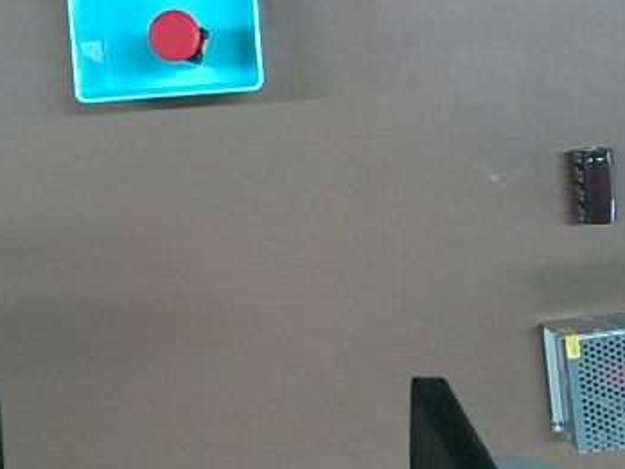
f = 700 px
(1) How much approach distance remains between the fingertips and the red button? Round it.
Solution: Roughly 36 cm
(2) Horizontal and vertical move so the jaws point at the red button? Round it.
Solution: 5 cm left, 10 cm up
